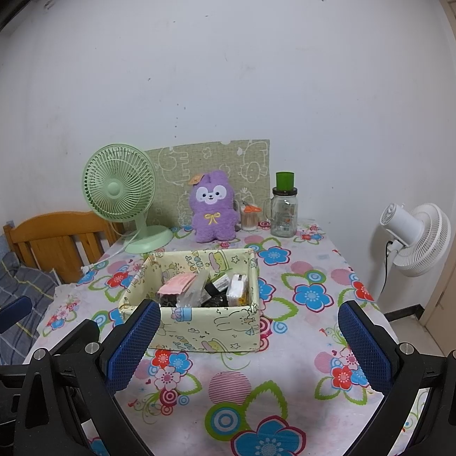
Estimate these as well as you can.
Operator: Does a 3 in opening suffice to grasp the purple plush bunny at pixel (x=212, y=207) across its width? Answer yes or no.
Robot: no
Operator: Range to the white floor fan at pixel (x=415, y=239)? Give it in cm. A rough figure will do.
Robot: approximately 59 cm
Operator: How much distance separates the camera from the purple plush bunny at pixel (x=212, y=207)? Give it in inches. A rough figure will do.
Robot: approximately 24 in
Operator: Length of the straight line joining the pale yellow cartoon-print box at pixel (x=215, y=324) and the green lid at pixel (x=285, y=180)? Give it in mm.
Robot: approximately 439 mm
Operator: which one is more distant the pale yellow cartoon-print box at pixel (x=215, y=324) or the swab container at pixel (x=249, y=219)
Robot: the swab container
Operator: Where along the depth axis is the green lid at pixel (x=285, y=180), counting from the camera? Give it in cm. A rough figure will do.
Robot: approximately 57 cm
